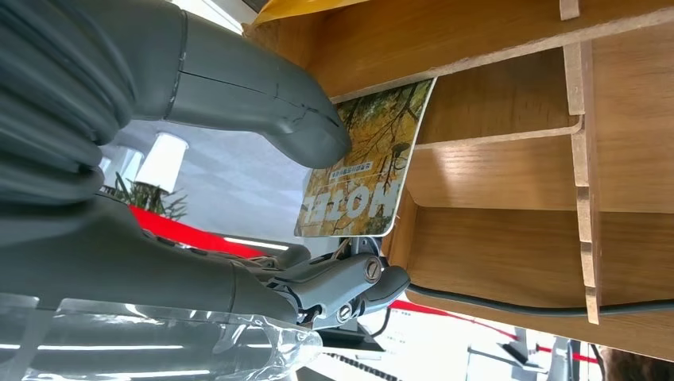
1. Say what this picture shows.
A grey robotic gripper holds a card printed with autumn trees beside a wooden shelf unit with compartments.
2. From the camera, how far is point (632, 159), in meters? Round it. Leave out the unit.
0.16
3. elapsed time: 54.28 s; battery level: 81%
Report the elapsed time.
54.28 s
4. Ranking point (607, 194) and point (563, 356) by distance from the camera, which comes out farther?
point (563, 356)
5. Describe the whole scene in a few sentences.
A dark grey robotic gripper holds a card or thin booklet with a picture of autumn trees and large pale lettering on it. To the right is a wooden shelf unit divided into compartments, with a dark cable running across it. Behind them is a bright room with a white lamp, some greenery and red strips.
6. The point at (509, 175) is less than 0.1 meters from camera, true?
No.
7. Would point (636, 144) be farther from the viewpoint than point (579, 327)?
No.
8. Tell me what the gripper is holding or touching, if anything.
It is holding a card or thin booklet with autumn trees pictured on it.
